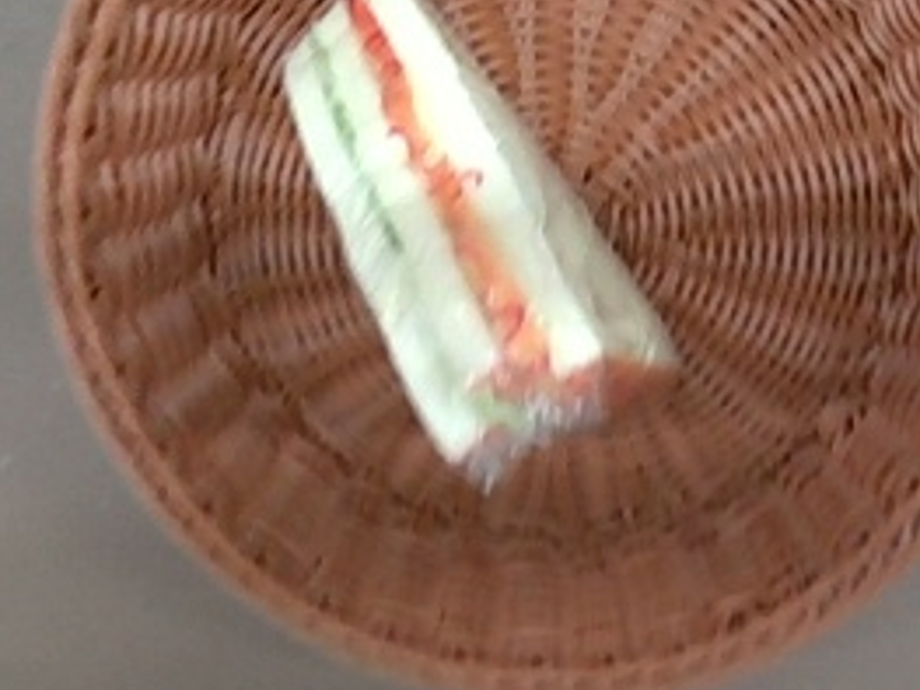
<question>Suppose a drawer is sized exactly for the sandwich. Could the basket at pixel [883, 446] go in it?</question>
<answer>no</answer>
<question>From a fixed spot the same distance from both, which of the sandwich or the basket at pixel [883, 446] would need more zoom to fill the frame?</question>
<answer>the sandwich</answer>
